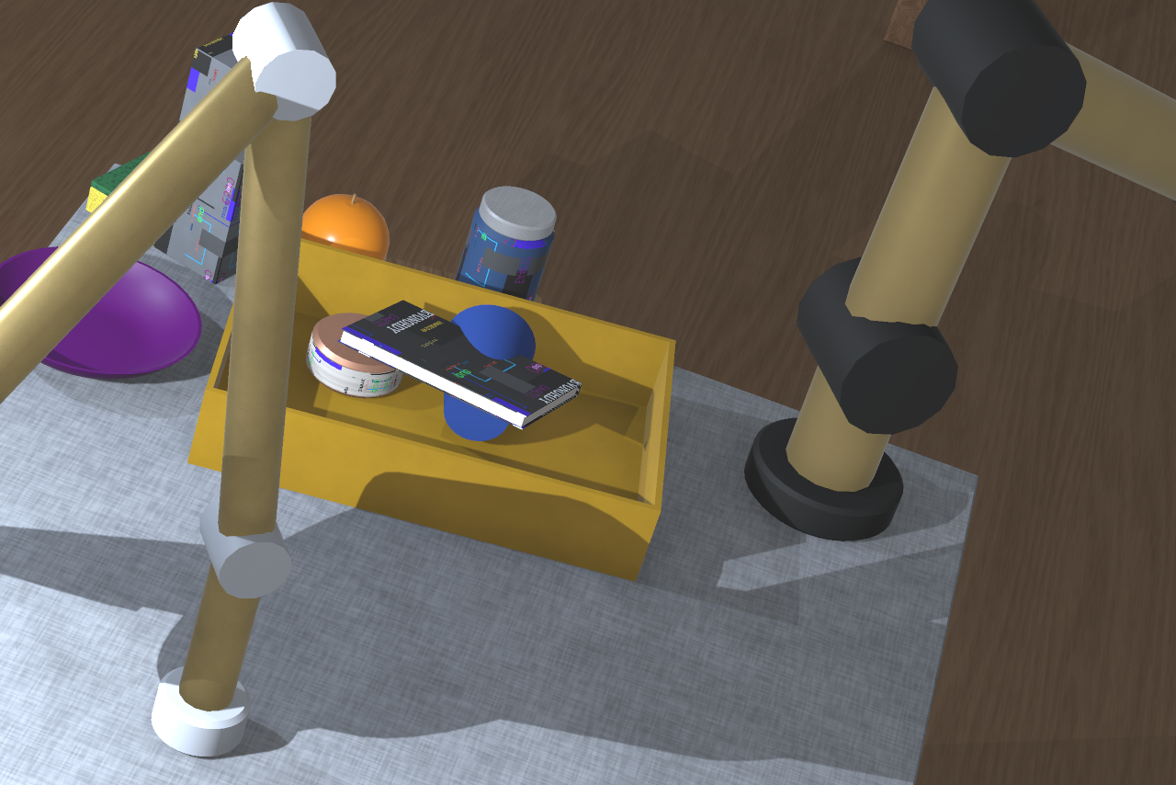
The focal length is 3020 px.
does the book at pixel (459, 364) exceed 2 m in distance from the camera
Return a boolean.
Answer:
true
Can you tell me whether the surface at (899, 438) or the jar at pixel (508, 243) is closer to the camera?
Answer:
the jar at pixel (508, 243)
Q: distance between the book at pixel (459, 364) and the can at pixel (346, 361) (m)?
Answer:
approximately 0.11 m
